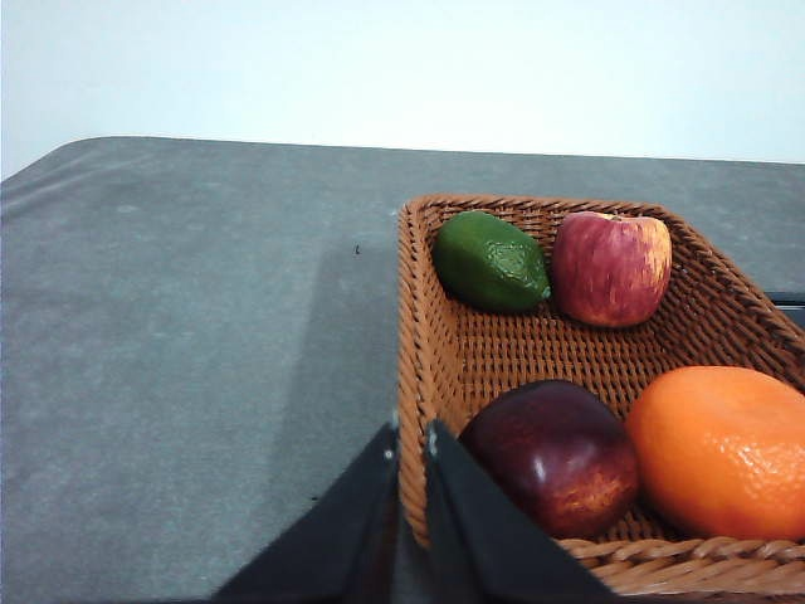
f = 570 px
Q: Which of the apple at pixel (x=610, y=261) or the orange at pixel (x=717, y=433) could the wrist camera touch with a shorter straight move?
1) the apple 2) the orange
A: 2) the orange
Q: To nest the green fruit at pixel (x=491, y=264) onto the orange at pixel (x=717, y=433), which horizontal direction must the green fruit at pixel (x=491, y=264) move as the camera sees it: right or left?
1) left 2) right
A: 2) right
